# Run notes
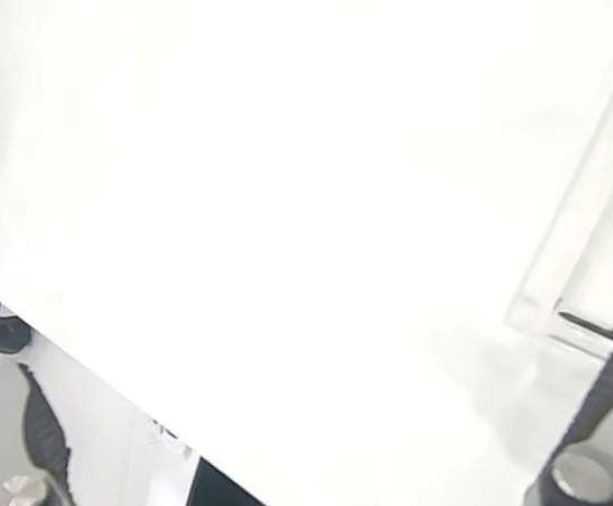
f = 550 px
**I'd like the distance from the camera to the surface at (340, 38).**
The camera is 10.3 inches from the surface at (340, 38).

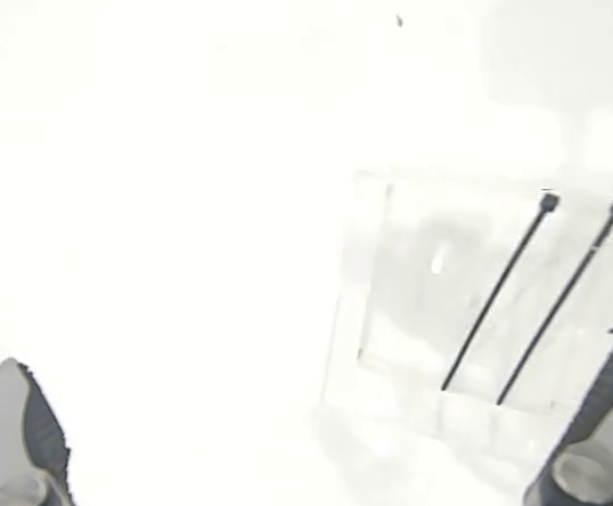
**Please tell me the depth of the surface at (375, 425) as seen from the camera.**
About 9.3 inches.

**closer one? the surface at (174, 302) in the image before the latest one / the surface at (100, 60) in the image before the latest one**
The surface at (174, 302) in the image before the latest one is nearer the lens.

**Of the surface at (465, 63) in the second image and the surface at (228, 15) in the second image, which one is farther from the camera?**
The farther one is the surface at (228, 15) in the second image.

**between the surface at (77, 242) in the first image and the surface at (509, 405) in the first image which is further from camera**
The farther one is the surface at (77, 242) in the first image.

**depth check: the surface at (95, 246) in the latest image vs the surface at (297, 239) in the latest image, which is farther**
The surface at (95, 246) in the latest image, I'd say.

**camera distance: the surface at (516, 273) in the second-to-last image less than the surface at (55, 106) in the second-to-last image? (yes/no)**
Yes.

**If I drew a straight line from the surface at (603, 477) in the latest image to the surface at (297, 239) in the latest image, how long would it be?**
It's about 7.2 inches.

